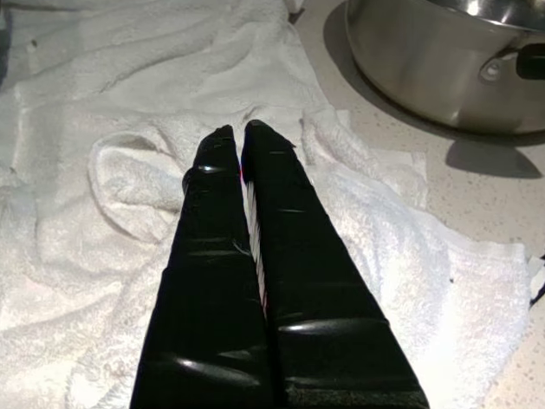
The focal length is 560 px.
Say the depth of the white towel located at x=132, y=112. No need to be exact. Reply in plain English. Seen from the camera, the white towel located at x=132, y=112 lies at a depth of 44 cm.
Find the distance between the point at x=340, y=17 and the camera. No need to be exact. Reply in plain English. The point at x=340, y=17 has a depth from the camera of 60 cm.
What is the depth value of the point at x=300, y=71? No need to be exact. Reply in plain English. The z-distance from the camera to the point at x=300, y=71 is 52 cm.
The white towel located at x=132, y=112 and the point at x=467, y=49: distance? No need to be exact. Reply in plain English. Straight-line distance, the white towel located at x=132, y=112 to the point at x=467, y=49: 26 cm.
Please tell me the depth of the point at x=483, y=345 as seen from the camera. No need to be exact. Reply in plain English. The point at x=483, y=345 is at a depth of 35 cm.
